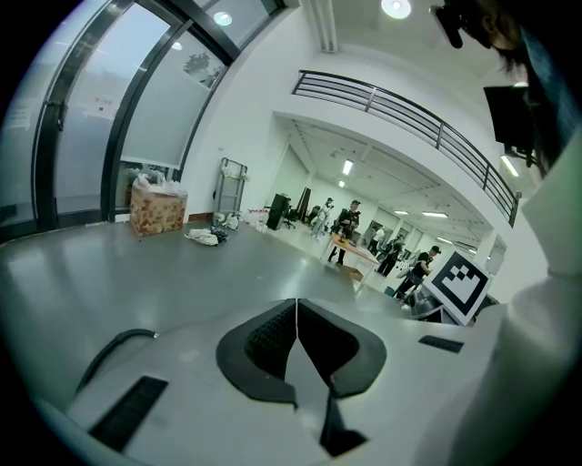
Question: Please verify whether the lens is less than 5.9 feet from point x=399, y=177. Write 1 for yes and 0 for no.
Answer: 0

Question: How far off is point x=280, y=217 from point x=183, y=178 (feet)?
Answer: 9.2

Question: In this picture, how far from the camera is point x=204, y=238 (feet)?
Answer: 4.9

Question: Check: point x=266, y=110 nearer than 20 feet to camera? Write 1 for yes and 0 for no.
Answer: 1

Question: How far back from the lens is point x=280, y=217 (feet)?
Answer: 13.5

